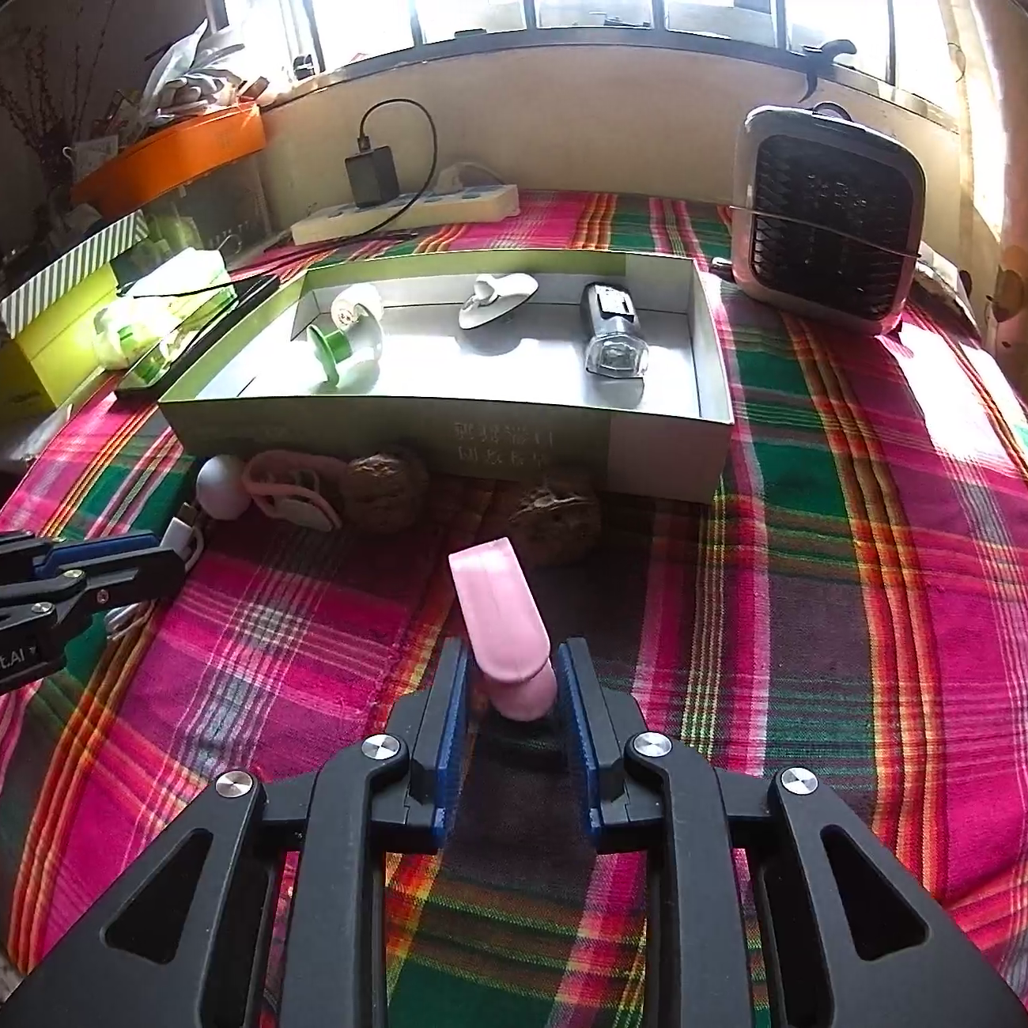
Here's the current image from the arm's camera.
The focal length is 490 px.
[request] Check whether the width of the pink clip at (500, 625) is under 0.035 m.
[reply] yes
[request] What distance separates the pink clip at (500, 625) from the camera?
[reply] 11.3 cm or so.
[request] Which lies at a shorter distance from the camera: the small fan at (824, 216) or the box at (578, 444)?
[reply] Pretty sure it's the box.
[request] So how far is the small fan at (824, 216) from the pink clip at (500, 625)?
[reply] Estimated: 27.2 cm.
